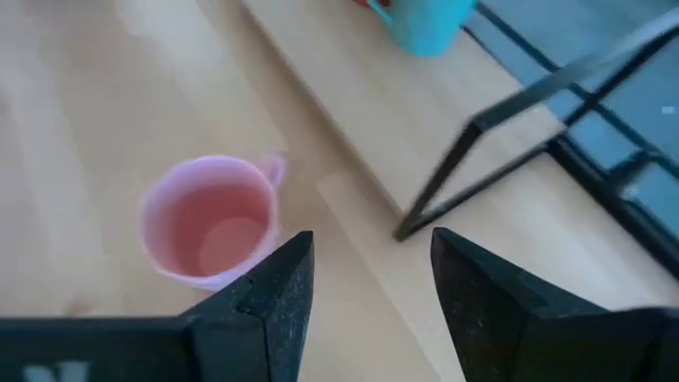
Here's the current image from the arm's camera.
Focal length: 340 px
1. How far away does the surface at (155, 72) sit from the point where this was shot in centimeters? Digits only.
39.7
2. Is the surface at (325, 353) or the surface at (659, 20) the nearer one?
surface at (659, 20)
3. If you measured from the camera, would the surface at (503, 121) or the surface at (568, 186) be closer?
surface at (503, 121)
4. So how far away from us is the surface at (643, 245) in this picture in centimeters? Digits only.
33.1
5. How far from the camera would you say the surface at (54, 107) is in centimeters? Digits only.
36.7
